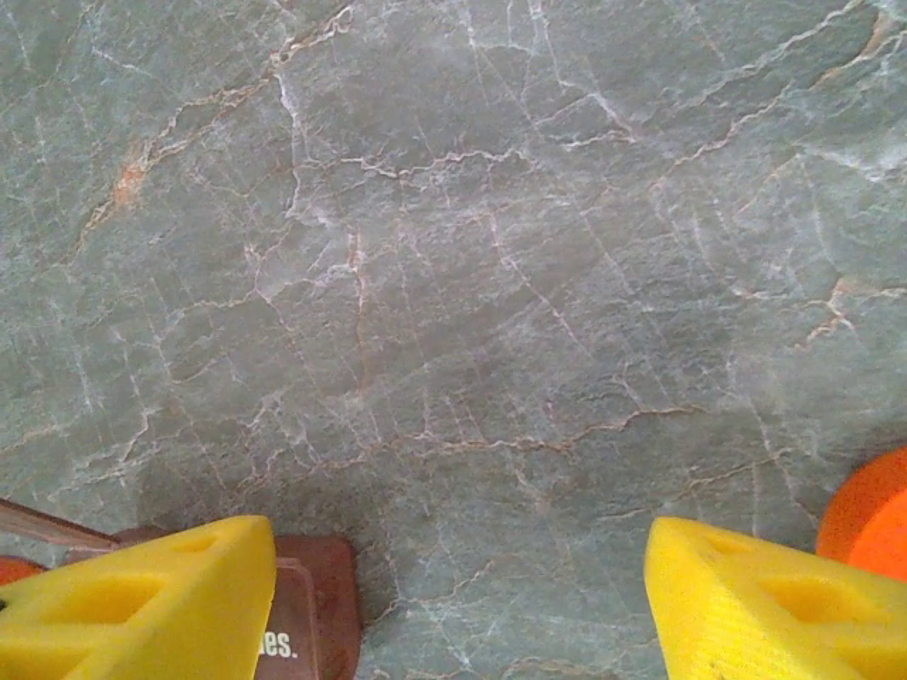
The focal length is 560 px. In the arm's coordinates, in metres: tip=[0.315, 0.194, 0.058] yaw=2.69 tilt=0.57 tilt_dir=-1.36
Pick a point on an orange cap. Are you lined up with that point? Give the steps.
Orange cap: pixel (865, 523)
Going straight down, the gripper lands at: (524, 479)
Error right in the image ~ 0.065 m
Error up in the image ~ 0.001 m
Image right, in the arm's axes = (cos(yaw), sin(yaw)) = (cos(2.69), sin(2.69)) = (-0.900, 0.436)
Image up, in the arm's axes = (-sin(yaw), cos(yaw)) = (-0.436, -0.900)
Move = error right * image right + error up * image up = 0.065 * (-0.900, 0.436) + 0.001 * (-0.436, -0.900) = (-0.059, 0.027) m
Goal = tip + move = (0.315, 0.194) + (-0.059, 0.027) = (0.256, 0.221) m
Distance to move = sqrt((-0.059)**2 + 0.027**2) = 0.065 m
Lined up (within 0.02 m)? 0.065 >= 0.02, so no
